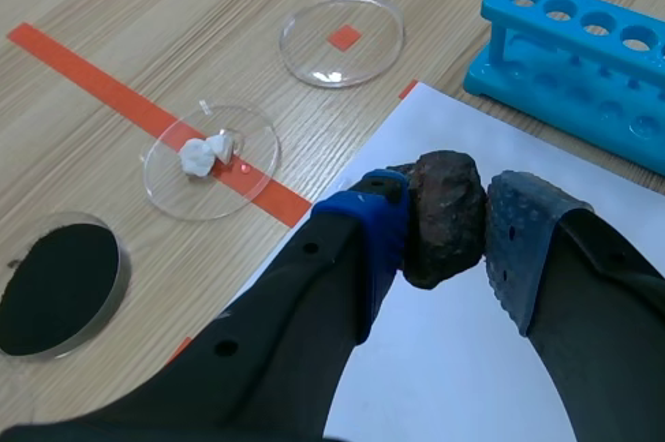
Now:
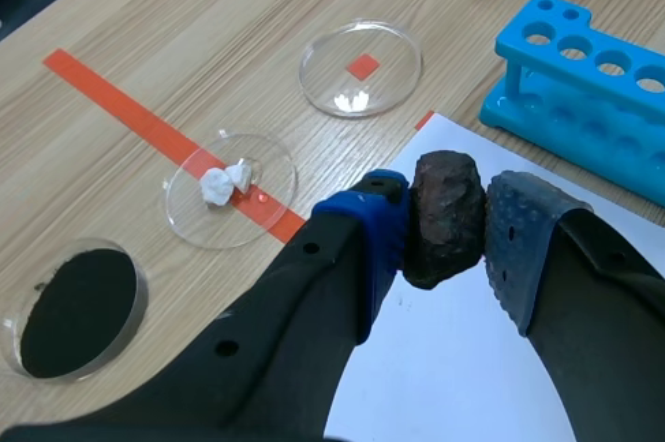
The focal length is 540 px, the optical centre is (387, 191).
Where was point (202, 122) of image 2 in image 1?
[180, 94]
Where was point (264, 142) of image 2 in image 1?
[245, 113]
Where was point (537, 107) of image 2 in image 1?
[521, 73]
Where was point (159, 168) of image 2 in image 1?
[135, 141]
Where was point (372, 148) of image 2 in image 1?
[355, 117]
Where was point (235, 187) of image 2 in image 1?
[216, 158]
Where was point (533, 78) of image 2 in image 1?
[516, 46]
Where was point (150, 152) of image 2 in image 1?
[126, 125]
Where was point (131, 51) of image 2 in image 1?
[103, 24]
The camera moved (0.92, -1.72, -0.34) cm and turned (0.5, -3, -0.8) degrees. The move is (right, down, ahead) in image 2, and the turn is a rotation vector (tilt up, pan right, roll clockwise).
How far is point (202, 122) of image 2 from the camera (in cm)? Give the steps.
Match in image 1: (180, 94)
Lens distortion: small
Corrected for the turn = (180, 94) rotated by (-0.5, 3, 0.8) degrees = (213, 98)
Disparity in y = 98 − 122 = -24 px
Pixels from centre = 98 − 191 = -93 px
Depth = (focal length × move down − pixels from centre × move ahead) ÷ disparity = (540 × (-1.72) − (-93) × (-0.34)) ÷ (-24) = (-928.8 − 31.62) ÷ (-24) = -960.42 ÷ (-24) = 40.0 cm
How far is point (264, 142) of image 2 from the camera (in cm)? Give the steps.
Match in image 1: (245, 113)
Lens distortion: small
Corrected for the turn = (245, 113) rotated by (-0.5, 3, 0.8) degrees = (276, 117)
Disparity in y = 117 − 142 = -25 px
Pixels from centre = 117 − 191 = -74 px
Depth = (focal length × move down − pixels from centre × move ahead) ÷ disparity = (540 × (-1.72) − (-74) × (-0.34)) ÷ (-25) = (-928.8 − 25.16) ÷ (-25) = -953.96 ÷ (-25) = 38.2 cm
